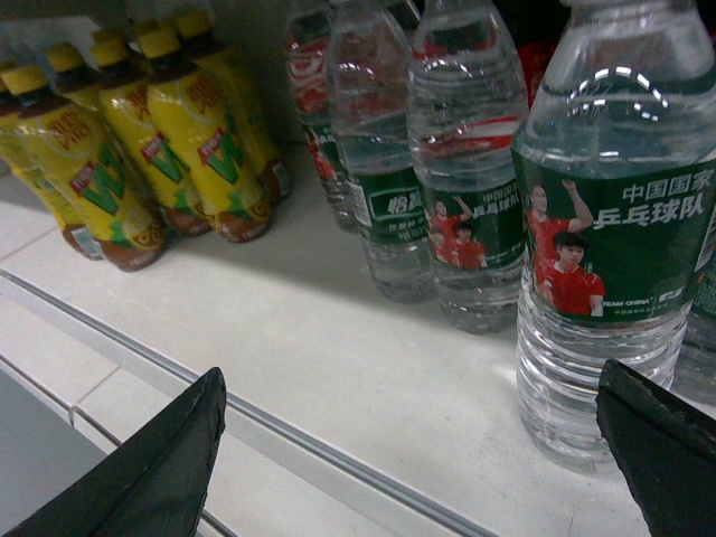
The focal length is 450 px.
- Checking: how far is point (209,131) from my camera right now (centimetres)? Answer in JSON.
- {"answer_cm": 39.5}
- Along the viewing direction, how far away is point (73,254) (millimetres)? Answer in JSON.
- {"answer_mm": 548}
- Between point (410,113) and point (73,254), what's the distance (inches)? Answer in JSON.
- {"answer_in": 19.8}
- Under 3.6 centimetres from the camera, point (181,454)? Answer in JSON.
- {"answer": false}
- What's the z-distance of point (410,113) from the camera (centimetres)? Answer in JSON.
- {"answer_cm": 23.1}
